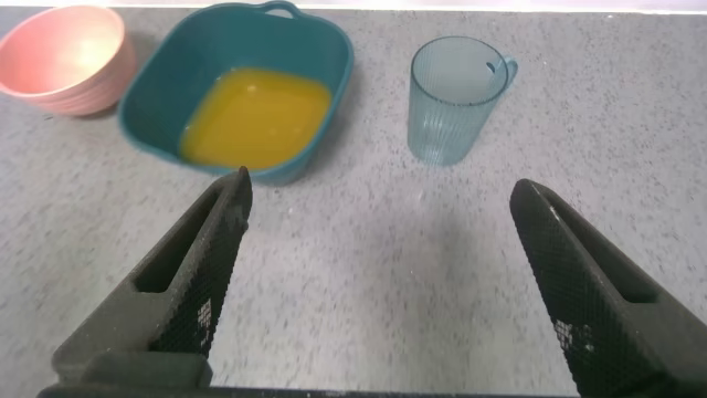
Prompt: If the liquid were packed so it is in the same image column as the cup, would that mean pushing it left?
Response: No.

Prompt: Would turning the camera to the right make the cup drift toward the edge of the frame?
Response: No.

